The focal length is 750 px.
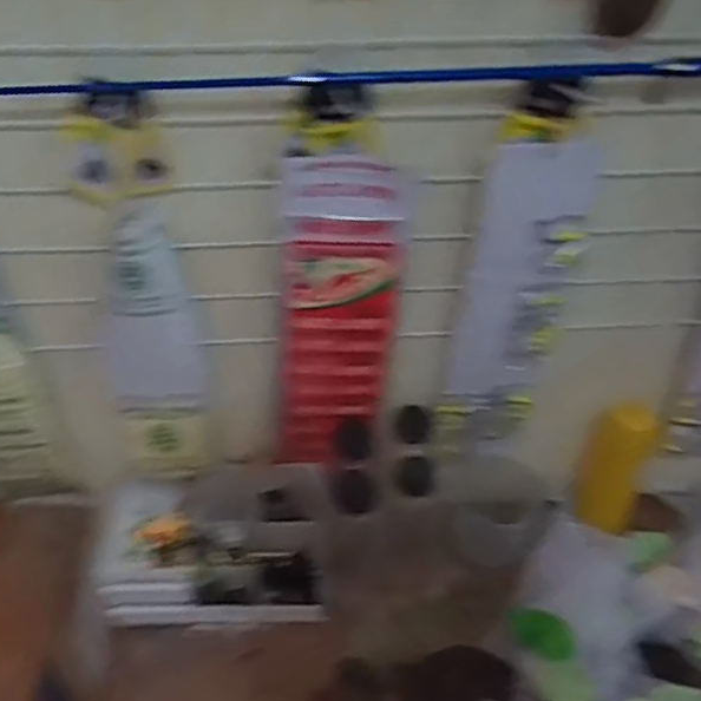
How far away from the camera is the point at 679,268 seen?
0.73 m

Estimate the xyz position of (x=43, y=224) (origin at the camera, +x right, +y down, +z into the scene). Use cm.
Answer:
(-30.3, -12.4, 72.6)

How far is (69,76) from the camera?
1.803ft

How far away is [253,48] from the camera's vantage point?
1.821 feet

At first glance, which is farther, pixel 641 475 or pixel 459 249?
pixel 641 475

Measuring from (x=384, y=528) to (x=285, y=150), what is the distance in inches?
15.63

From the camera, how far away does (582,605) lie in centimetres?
84.9

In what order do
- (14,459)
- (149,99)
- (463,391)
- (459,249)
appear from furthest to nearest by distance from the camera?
1. (463,391)
2. (14,459)
3. (459,249)
4. (149,99)

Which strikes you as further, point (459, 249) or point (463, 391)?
point (463, 391)

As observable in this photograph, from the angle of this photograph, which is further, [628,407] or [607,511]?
[607,511]

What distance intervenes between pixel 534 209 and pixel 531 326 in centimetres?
13.5

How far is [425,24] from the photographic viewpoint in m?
0.57

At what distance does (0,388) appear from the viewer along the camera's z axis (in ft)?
2.31

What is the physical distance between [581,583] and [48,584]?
0.59 m

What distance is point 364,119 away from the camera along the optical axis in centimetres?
58.8

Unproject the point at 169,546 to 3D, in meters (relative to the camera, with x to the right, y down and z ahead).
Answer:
(-0.193, 0.209, 0.796)

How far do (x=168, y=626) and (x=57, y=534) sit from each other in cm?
16.4

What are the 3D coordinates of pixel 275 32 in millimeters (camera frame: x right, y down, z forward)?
(-56, -235, 547)

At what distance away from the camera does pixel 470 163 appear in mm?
629

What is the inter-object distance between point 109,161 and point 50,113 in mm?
55

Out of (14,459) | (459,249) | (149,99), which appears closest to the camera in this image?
(149,99)

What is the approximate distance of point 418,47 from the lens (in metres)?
0.58

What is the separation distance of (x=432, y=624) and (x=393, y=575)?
0.223 ft
